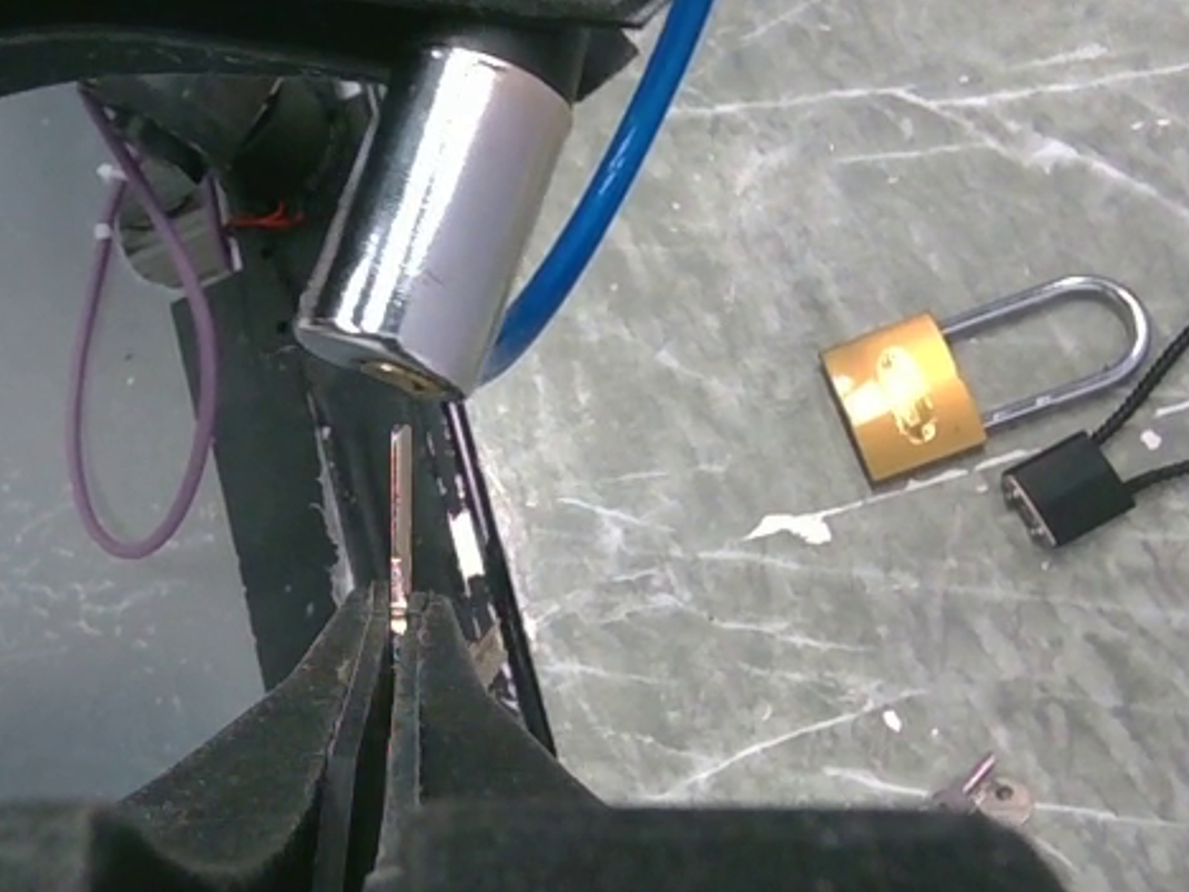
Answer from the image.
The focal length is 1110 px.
gripper opening for the brass padlock at [910, 415] (meters) = 0.049
the brass padlock at [910, 415] longest visible dimension (meters) = 0.116
larger camera distance the brass padlock at [910, 415] or the chrome cylinder at [410, 290] = brass padlock
distance the brass padlock at [910, 415] to the chrome cylinder at [410, 290] (meters) = 0.350
